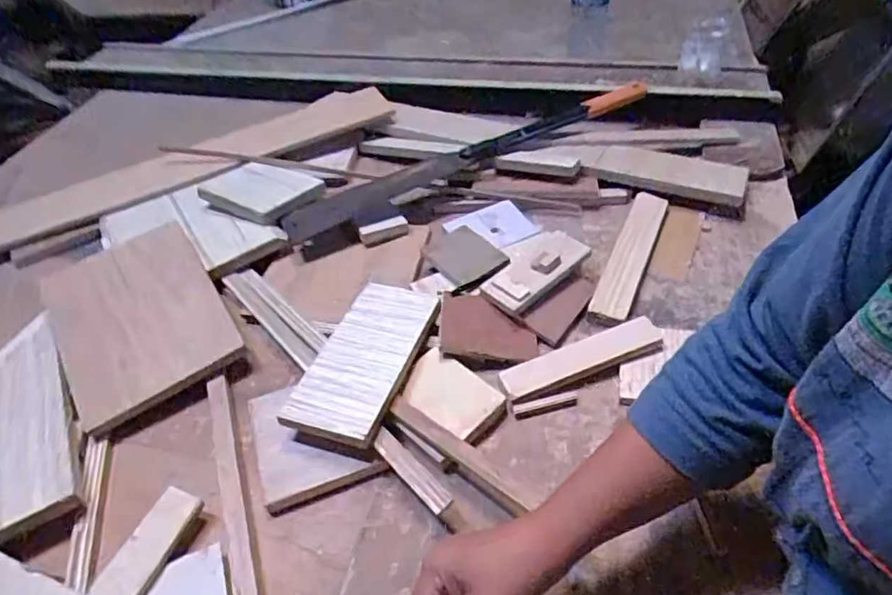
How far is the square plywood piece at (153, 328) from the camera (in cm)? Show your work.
Edge pixels: (63, 370), (218, 291)
True size ~ 19.3 cm
Size in pixels = sqrt((218 - 63)**2 + (370 - 291)**2) = 174 px
Focal length ~ 570 px
Depth = focal length * true size / size in pixels = 570 * 19.3 / 174 = 63.2 cm
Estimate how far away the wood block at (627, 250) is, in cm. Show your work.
Edge pixels: (653, 194), (603, 322)
True size ~ 16.8 cm
Size in pixels = sqrt((653 - 603)**2 + (322 - 194)**2) = 137 px
Depth = focal length * true size / size in pixels = 570 * 16.8 / 137 = 69.9 cm
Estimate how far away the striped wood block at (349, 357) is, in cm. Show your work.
Edge pixels: (398, 286), (319, 437)
True size ~ 17.3 cm
Size in pixels = sqrt((398 - 319)**2 + (437 - 286)**2) = 170 px
Depth = focal length * true size / size in pixels = 570 * 17.3 / 170 = 58.0 cm
